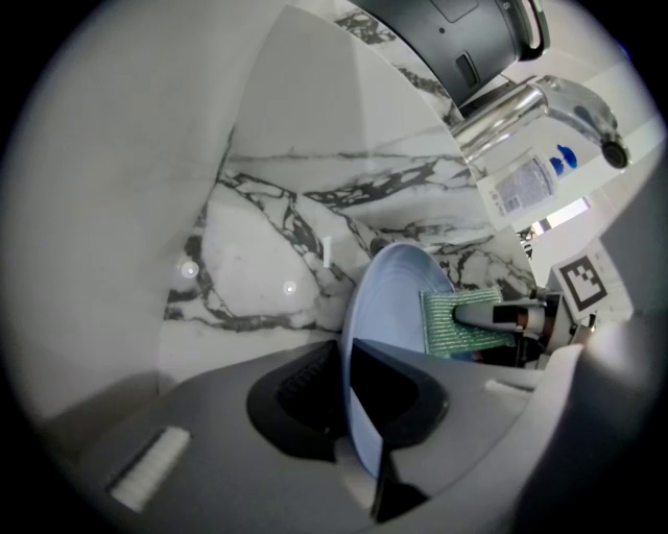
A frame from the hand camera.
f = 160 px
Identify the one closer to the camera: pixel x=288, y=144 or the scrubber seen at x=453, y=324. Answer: pixel x=288, y=144
